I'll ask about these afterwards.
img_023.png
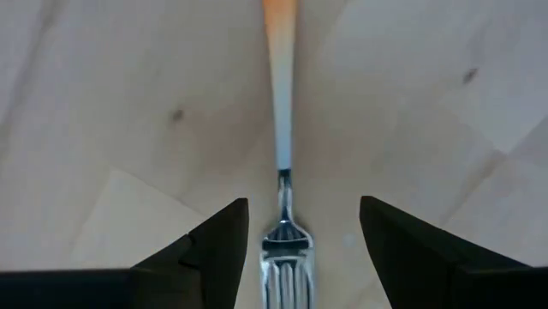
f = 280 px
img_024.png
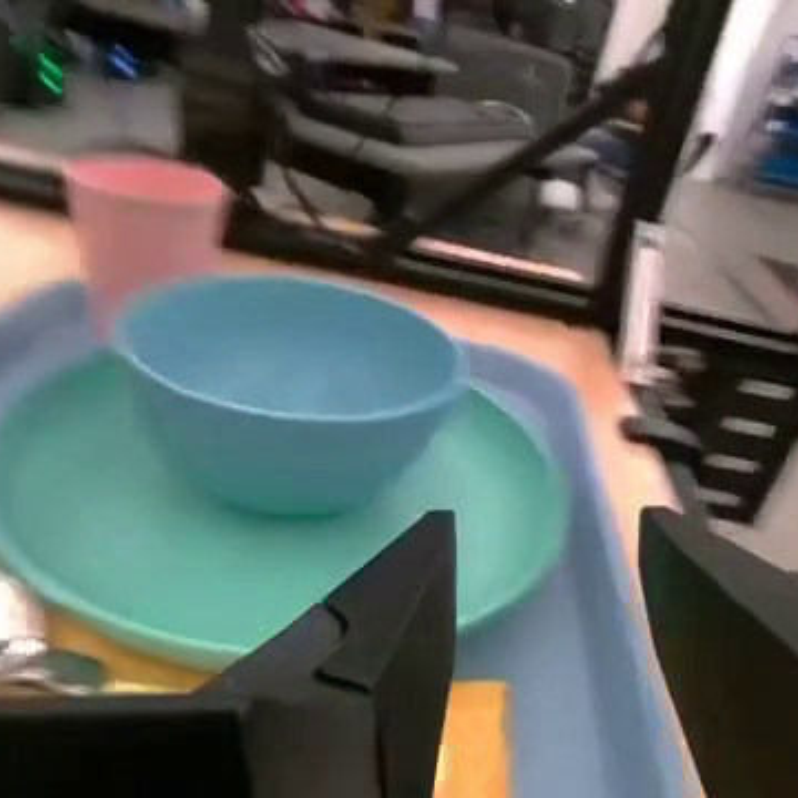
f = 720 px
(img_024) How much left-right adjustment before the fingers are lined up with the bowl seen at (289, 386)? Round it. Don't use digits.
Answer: left eleven centimetres
